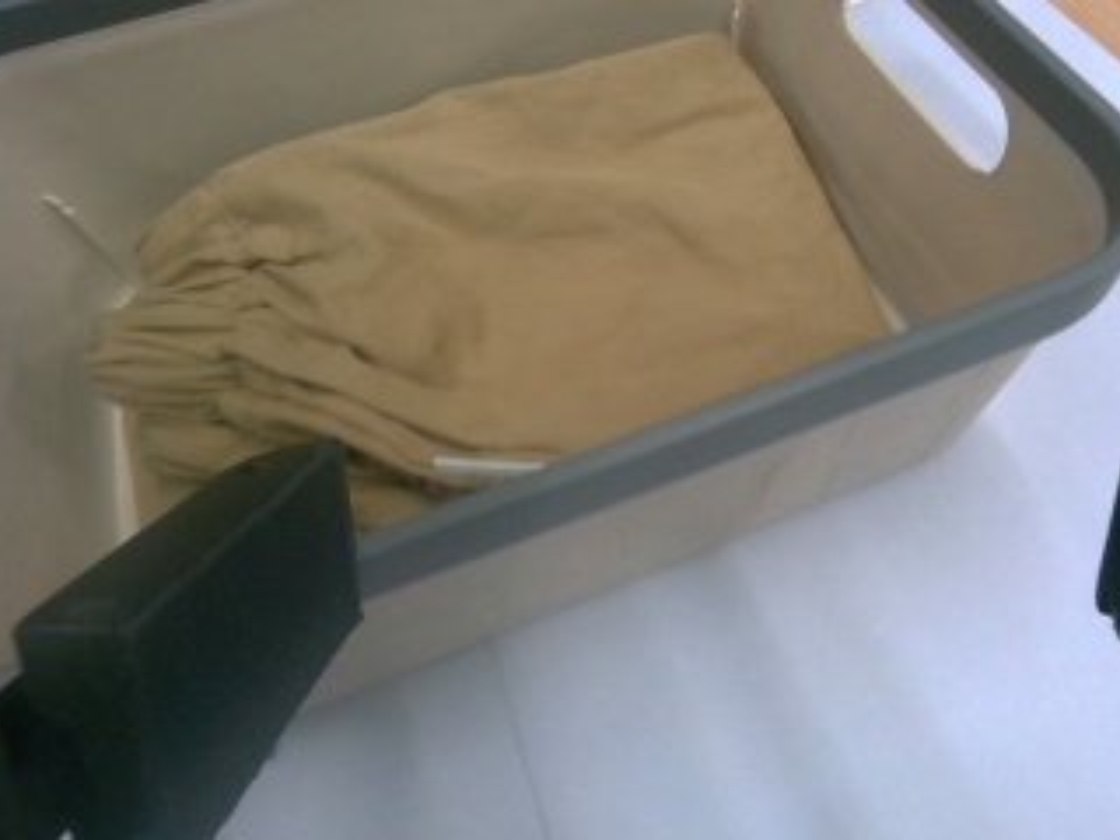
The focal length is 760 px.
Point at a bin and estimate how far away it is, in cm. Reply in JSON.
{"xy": [89, 120], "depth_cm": 21.9}
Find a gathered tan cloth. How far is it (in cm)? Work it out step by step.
Pixel: (491, 274)
Edge pixels: (131, 408), (801, 162)
Apparent size = sqrt((801 - 131)^2 + (408 - 162)^2) = 714 px
Real size ≈ 20.5 cm
Distance from the camera = focal length * real size / apparent size = 760 * 20.5 / 714 = 21.8 cm
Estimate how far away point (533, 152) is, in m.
0.24
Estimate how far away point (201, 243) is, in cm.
21.7
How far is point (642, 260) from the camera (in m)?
0.23
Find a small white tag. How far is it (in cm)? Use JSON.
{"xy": [460, 470], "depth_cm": 18.3}
